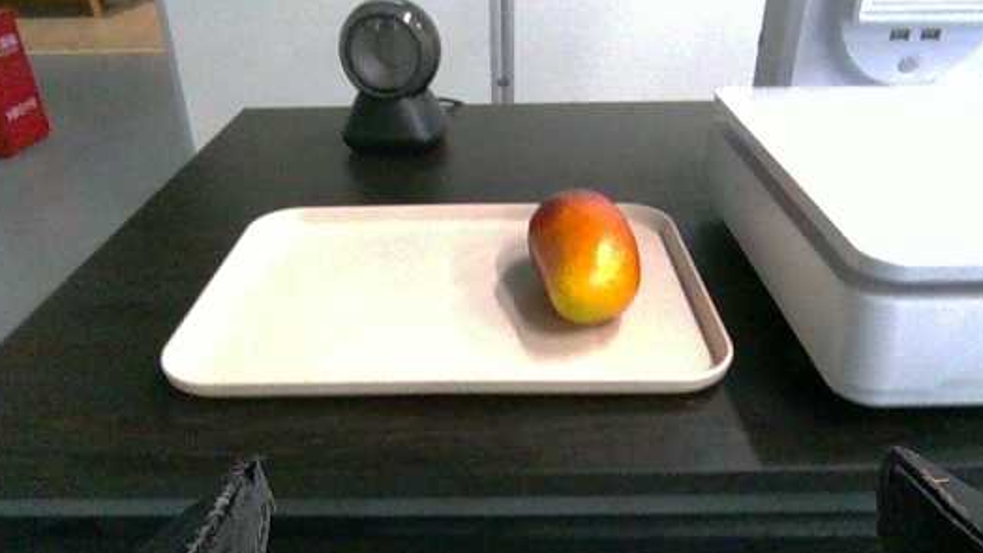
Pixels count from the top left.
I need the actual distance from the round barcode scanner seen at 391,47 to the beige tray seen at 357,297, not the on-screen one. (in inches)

roughly 12.5 inches

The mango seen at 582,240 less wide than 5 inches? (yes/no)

yes

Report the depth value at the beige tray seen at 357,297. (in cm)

roughly 48.0 centimetres

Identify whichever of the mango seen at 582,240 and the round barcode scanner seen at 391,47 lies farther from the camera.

the round barcode scanner

